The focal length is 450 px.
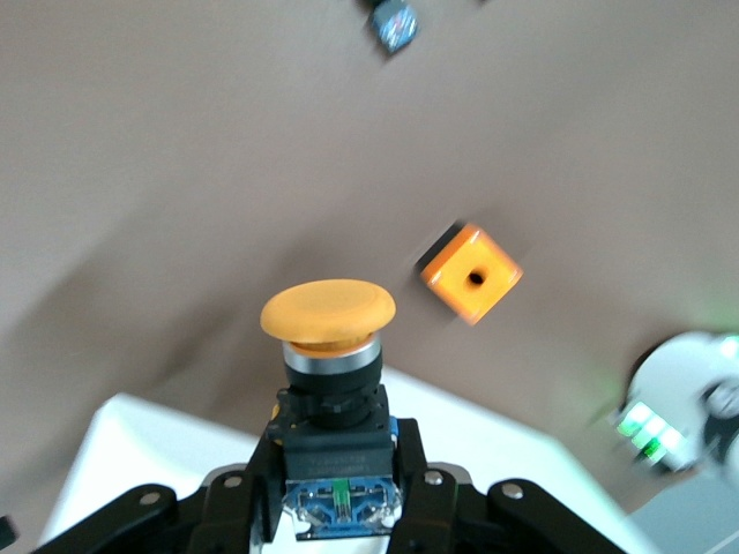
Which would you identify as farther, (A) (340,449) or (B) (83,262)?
(B) (83,262)

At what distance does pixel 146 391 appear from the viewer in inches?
20.99

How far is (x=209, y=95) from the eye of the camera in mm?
443

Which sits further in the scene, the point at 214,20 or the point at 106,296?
the point at 106,296

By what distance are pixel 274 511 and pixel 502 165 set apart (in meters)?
0.465

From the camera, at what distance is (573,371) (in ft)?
2.036

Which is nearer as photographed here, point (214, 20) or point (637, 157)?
point (214, 20)

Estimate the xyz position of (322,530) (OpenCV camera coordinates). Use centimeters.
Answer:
(-1.6, 7.9, 13.9)

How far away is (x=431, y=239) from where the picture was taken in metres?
0.526

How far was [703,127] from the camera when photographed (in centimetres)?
53.3

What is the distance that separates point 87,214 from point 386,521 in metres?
0.463

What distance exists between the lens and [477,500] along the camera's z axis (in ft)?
0.373

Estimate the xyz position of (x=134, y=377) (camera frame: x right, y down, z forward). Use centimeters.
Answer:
(-28.2, 11.8, 52.6)

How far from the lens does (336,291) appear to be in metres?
0.146

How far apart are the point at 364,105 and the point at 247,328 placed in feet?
0.933

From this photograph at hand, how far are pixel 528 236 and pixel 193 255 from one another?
1.287ft

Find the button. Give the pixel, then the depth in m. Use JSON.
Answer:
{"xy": [328, 346], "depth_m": 0.129}

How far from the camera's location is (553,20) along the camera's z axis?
0.469 m
